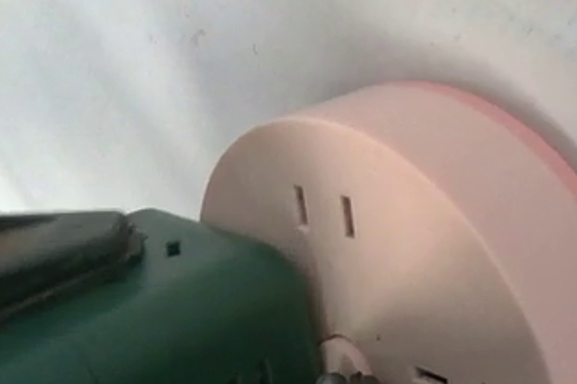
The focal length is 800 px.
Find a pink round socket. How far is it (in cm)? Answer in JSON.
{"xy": [434, 217], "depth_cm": 11.9}
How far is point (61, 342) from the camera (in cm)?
12.5
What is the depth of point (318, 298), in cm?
14.7
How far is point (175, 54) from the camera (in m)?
0.21
